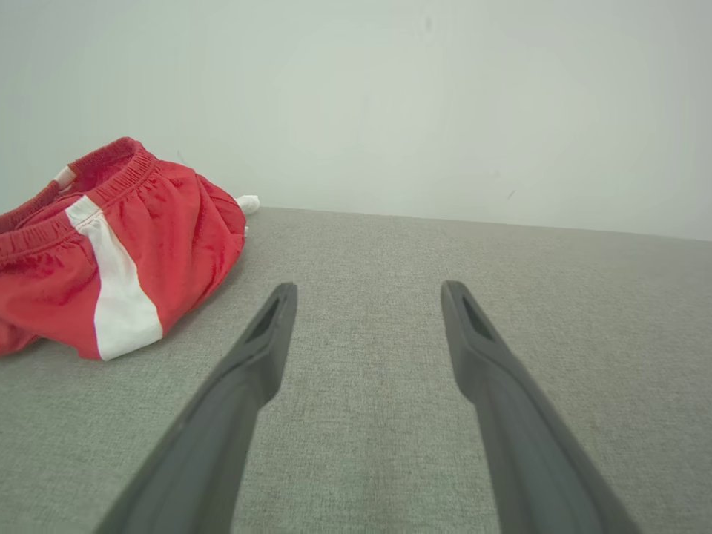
The point at x=76, y=341 has a depth from the camera of 9.1 inches.
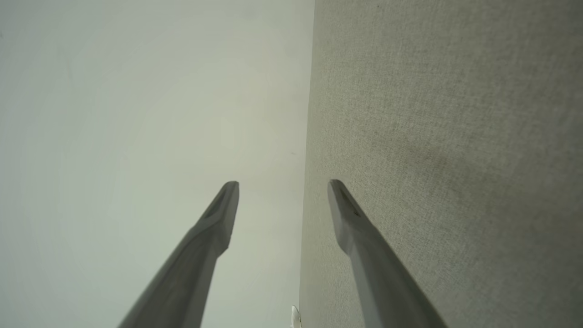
The point at x=82, y=276 has a depth from the camera of 29.3 inches.
